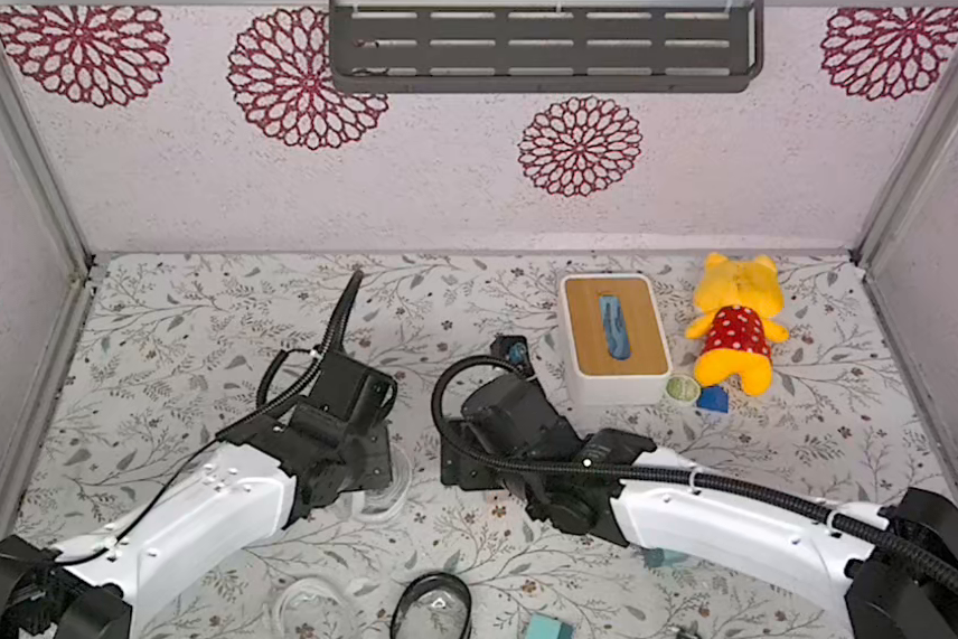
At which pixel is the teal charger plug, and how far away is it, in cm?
(547, 638), 86.1 cm
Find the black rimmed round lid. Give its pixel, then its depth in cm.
(431, 618), 89.3 cm
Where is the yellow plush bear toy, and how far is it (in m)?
(736, 329), 1.063 m
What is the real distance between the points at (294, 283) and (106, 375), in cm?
28.4
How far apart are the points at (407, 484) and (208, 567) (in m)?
0.46
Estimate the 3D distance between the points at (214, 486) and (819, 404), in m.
0.82
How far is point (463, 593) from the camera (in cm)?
88.1
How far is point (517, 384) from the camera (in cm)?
67.2
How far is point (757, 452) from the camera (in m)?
1.03
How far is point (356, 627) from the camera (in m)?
0.89
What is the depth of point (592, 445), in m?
0.65
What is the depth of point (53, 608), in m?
0.48
